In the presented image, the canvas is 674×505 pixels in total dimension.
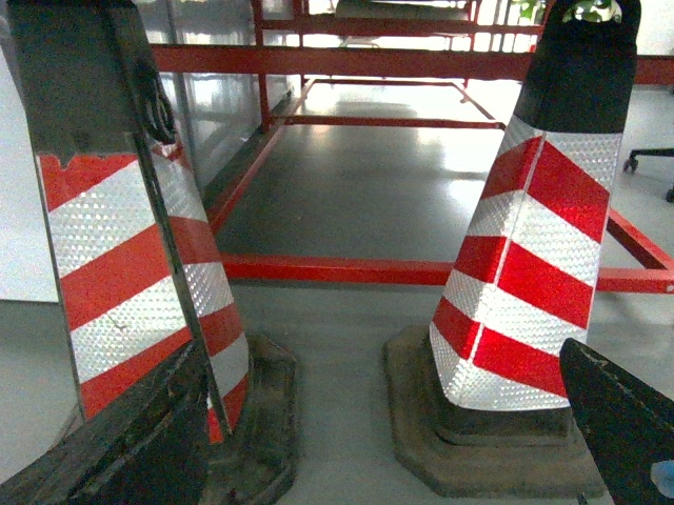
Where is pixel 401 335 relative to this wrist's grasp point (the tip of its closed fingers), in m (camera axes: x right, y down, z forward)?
(0.105, 0.129, 0.787)

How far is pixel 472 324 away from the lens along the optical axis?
59.5cm

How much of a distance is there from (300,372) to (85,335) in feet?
1.406

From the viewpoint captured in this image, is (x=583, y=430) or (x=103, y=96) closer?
(x=583, y=430)

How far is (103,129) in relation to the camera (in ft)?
1.280

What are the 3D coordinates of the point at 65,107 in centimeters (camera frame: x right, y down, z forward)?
(-25.3, -14.0, 38.0)

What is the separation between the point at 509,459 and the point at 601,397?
2.140 feet

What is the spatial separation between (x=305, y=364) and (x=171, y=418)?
786 mm

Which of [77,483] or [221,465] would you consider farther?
[221,465]

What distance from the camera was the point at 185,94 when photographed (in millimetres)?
1177

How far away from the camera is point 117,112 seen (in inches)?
15.19

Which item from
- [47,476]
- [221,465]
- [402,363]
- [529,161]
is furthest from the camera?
[402,363]

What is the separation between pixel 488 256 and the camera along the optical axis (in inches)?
22.19

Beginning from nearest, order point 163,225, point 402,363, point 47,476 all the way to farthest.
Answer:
1. point 47,476
2. point 163,225
3. point 402,363

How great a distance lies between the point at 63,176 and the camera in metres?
0.403

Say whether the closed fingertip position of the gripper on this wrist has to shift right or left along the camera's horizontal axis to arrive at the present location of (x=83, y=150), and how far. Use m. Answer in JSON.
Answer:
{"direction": "left", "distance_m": 0.255}

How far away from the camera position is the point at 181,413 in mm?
82

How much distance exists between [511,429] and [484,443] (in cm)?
4.7

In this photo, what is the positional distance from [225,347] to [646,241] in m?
1.021

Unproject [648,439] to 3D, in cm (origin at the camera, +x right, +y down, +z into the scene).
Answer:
(5.3, 3.1, 7.5)

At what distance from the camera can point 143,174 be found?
0.412 meters

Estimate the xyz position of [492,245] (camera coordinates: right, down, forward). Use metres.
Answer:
(0.190, -0.022, 0.556)

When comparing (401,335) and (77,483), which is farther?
(401,335)

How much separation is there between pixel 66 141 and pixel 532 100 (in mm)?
491

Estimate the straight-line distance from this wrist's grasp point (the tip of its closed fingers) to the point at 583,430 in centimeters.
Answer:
4.6

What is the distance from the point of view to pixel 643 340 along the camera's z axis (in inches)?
35.91

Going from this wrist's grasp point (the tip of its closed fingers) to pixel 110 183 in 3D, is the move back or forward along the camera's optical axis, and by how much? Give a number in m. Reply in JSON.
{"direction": "forward", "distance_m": 0.309}
